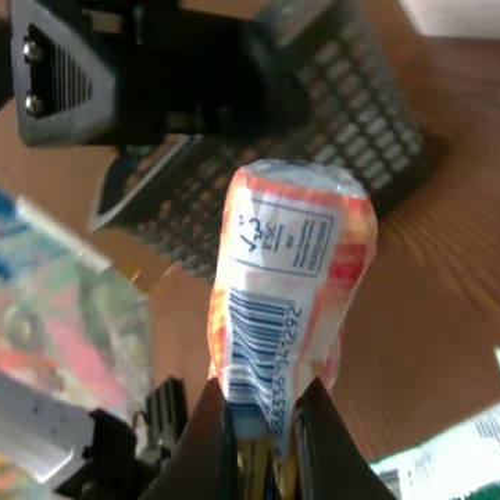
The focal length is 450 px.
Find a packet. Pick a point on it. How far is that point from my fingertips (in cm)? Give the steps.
Where the fingertips would meet: pixel (254, 413), depth ≈ 9.5 cm
Packet: pixel (297, 240), depth ≈ 7.2 cm
Forward = object depth - fingertip depth = 7.2 - 9.5 = -2.3 cm
Right of the fingertips ≈ 0.7 cm
Down from the fingertips ≈ -3.6 cm
Distance = sqrt(forward^2 + right^2 + down^2) = sqrt((-2.3)^2 + 0.7^2 + (-3.6)^2) = 4.3 cm
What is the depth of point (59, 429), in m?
0.435
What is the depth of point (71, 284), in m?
1.031
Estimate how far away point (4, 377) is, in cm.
42.1
